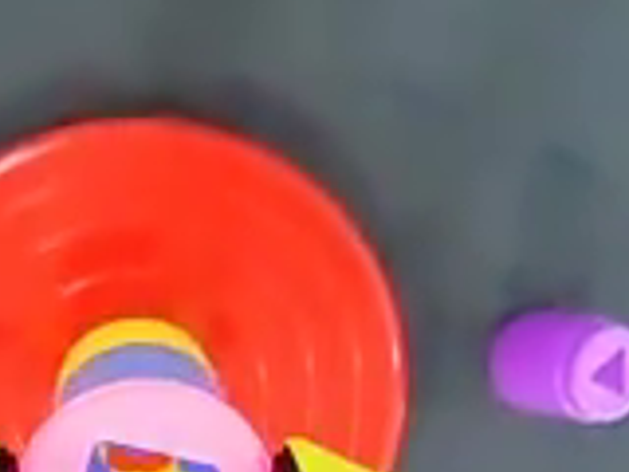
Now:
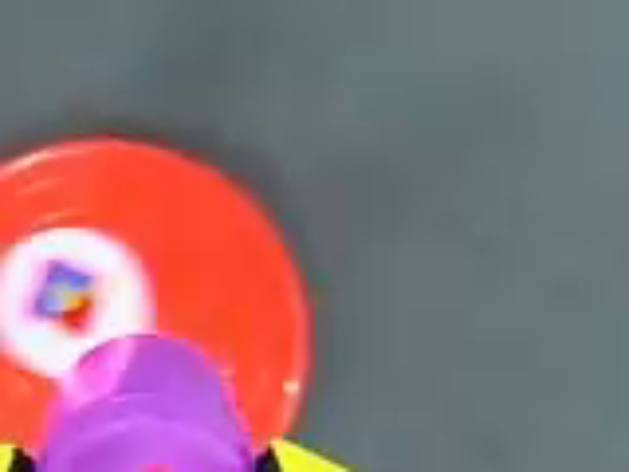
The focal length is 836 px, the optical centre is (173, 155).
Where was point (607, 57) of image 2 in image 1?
out of view
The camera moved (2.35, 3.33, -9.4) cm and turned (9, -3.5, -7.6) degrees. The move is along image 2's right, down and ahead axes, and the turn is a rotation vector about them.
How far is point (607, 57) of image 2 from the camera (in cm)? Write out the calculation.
Match in image 1: out of view, so can't triangulate
Depth ≈ 39.6 cm
